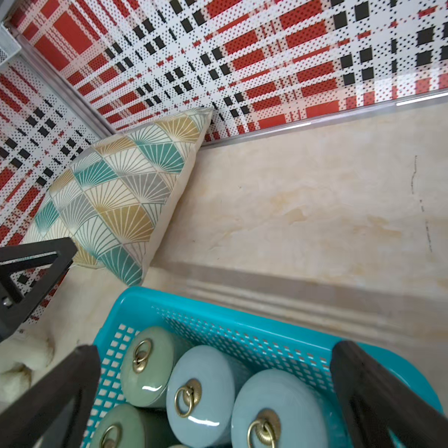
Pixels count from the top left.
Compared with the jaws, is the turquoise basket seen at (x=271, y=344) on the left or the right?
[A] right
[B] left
A

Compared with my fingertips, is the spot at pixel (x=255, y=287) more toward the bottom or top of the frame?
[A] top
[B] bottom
A

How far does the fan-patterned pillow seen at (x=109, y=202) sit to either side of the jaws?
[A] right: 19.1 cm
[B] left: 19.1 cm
B

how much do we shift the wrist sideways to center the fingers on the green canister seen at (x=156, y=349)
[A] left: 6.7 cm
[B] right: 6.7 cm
A

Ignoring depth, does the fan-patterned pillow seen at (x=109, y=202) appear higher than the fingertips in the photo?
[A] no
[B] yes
B

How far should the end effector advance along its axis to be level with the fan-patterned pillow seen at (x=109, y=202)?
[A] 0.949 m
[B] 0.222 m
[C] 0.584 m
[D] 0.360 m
D

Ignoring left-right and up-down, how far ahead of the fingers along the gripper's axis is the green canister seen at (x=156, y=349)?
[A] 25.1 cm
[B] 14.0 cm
B

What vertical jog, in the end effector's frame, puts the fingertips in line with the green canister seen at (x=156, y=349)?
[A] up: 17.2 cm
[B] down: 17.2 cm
B

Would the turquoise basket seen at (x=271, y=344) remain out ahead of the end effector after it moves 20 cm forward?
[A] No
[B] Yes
A

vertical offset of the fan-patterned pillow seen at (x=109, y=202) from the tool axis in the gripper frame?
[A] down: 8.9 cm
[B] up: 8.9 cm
A

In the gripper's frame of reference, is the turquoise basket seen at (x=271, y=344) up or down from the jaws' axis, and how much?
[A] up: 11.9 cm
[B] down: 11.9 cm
B

